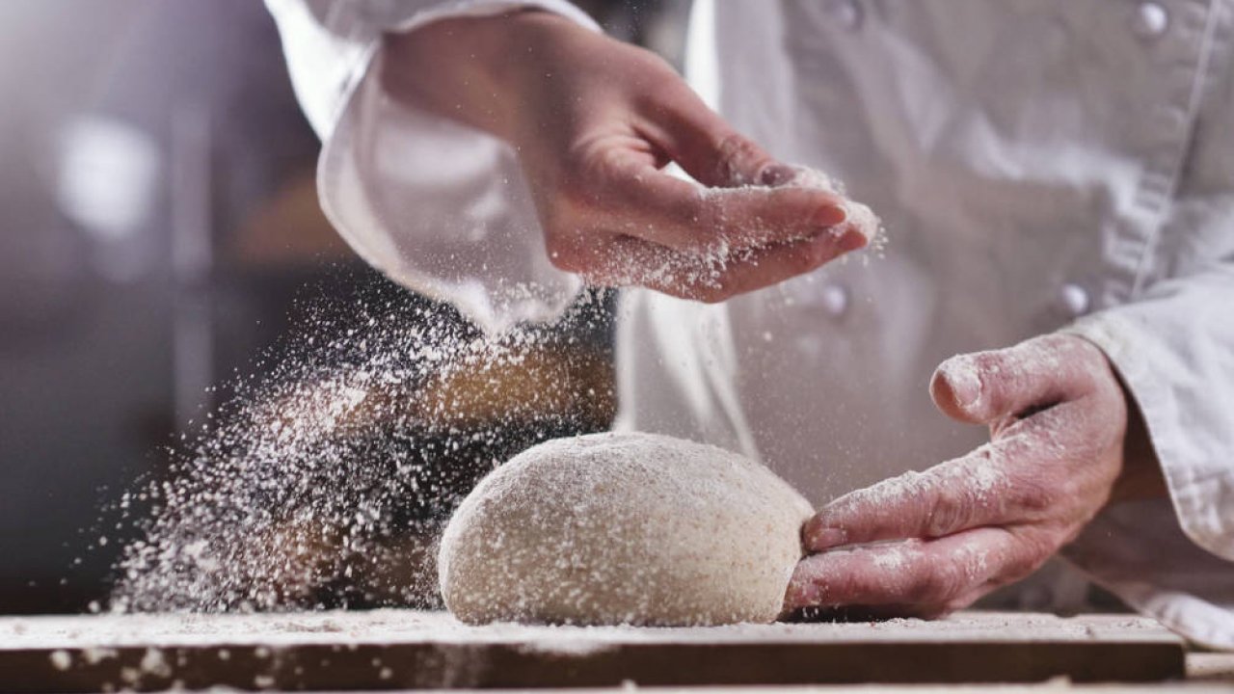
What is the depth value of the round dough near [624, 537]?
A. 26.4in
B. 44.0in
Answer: A
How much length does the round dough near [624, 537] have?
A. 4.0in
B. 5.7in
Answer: B
